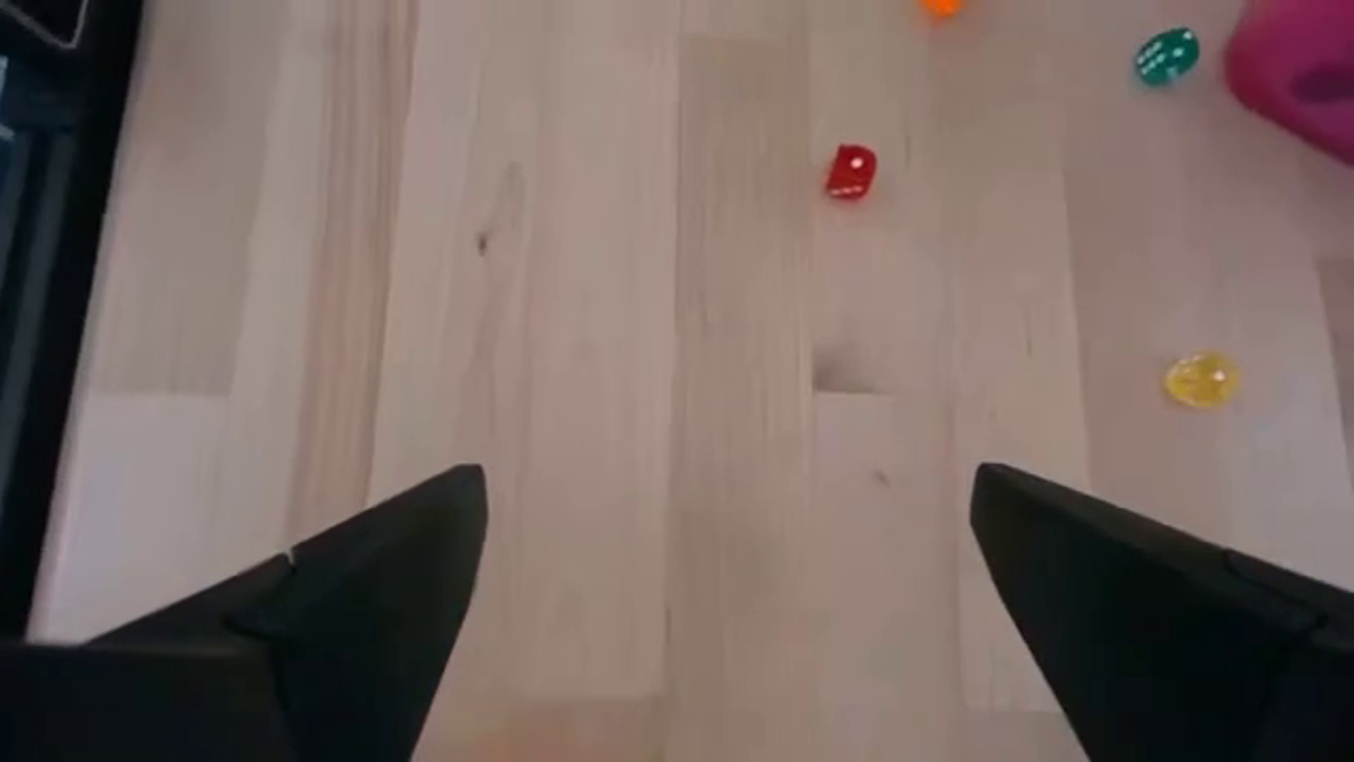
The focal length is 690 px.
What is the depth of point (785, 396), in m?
0.229
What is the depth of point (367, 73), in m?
0.241
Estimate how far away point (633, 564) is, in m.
0.216
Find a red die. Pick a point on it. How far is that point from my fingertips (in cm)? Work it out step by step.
Where the fingertips would meet: pixel (741, 499), depth ≈ 10.9 cm
Red die: pixel (857, 161), depth ≈ 23.4 cm
Ahead = object depth - fingertip depth = 23.4 - 10.9 = 12.5 cm
Right of the fingertips ≈ 5.2 cm
Down from the fingertips ≈ -9.4 cm
Total distance = √(ahead² + right² + down²) = √(12.5² + 5.2² + (-9.4)²) = 16.5 cm
